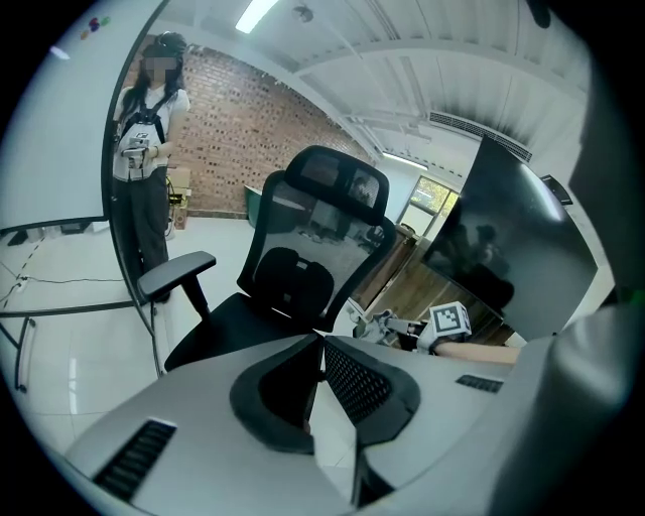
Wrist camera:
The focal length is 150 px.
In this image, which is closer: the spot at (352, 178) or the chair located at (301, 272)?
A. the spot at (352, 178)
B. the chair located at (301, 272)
A. the spot at (352, 178)

